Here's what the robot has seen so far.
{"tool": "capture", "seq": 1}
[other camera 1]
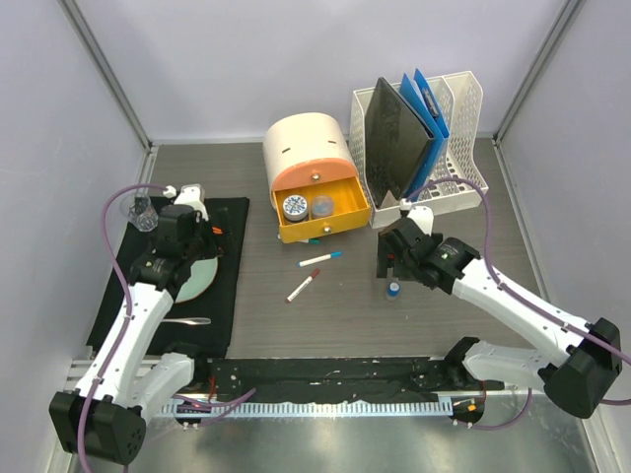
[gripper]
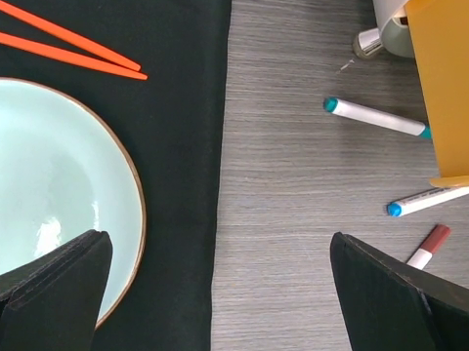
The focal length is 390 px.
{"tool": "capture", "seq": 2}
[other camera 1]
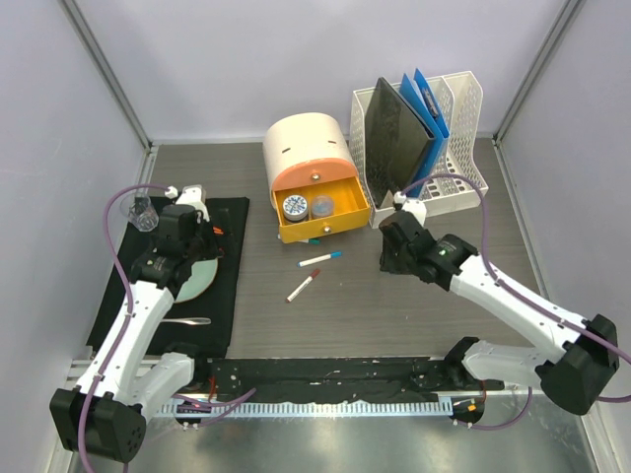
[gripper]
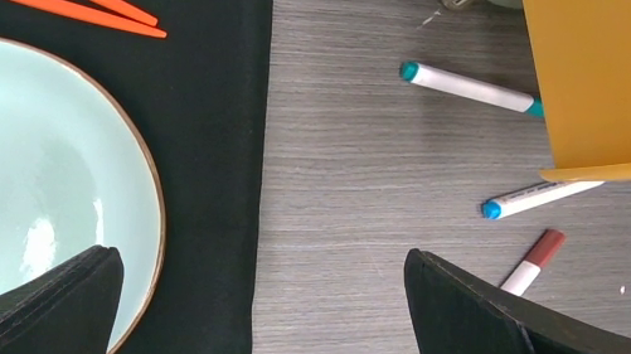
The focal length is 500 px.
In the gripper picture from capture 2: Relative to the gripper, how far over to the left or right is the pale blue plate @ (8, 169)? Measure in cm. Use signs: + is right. -14.3
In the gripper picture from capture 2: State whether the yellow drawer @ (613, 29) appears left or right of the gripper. right
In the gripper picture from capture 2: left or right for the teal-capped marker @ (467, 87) right
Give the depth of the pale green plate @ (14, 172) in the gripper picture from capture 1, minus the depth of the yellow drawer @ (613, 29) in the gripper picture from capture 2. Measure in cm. 8.9
